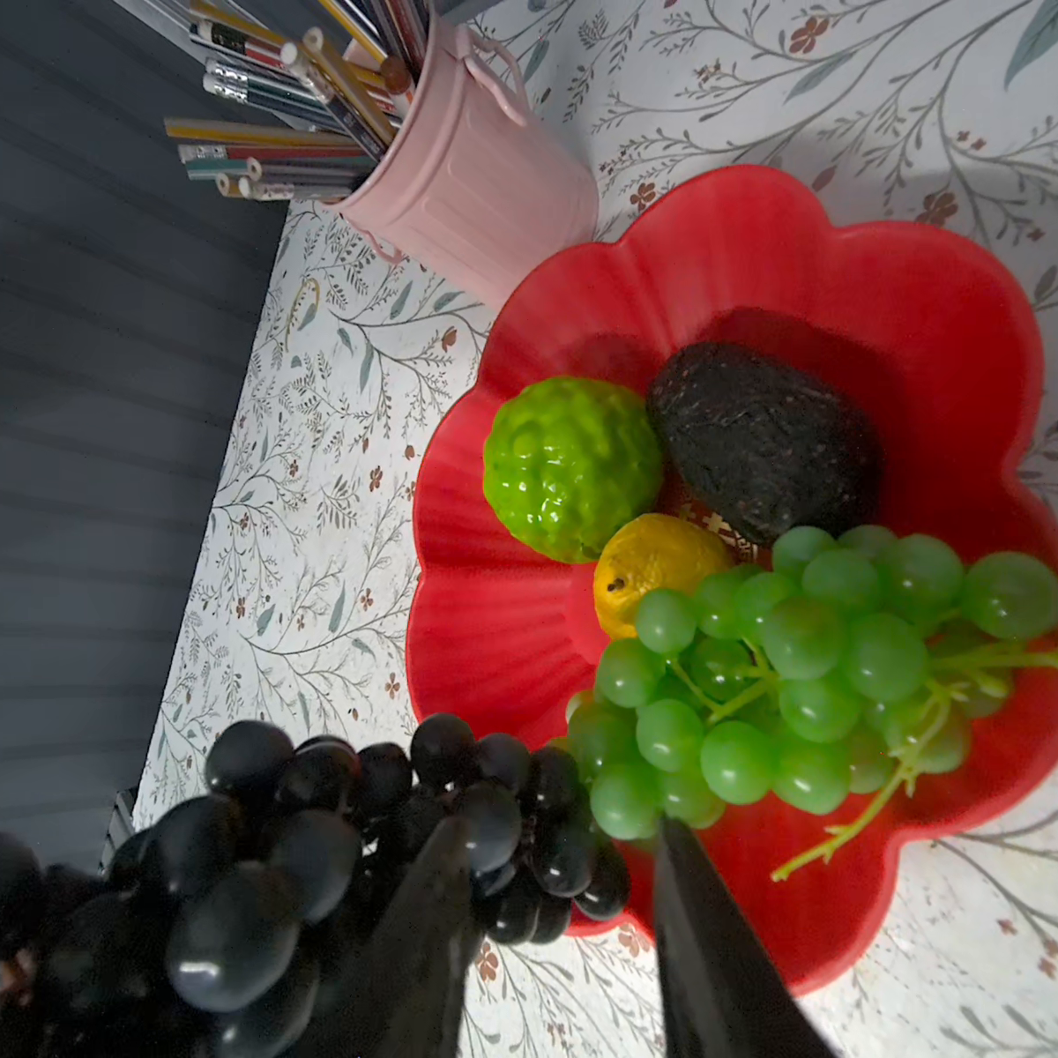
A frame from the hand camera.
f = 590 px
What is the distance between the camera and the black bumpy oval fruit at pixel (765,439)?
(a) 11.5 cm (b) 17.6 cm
(b)
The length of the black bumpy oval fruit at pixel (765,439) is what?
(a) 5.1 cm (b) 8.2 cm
(b)
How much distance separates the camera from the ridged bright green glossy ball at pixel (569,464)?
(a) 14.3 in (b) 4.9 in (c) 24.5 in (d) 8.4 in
(d)
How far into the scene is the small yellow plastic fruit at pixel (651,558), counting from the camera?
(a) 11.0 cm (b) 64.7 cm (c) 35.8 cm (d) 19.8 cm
(d)
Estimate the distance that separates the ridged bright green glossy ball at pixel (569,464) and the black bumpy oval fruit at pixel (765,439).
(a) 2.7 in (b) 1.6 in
(a)
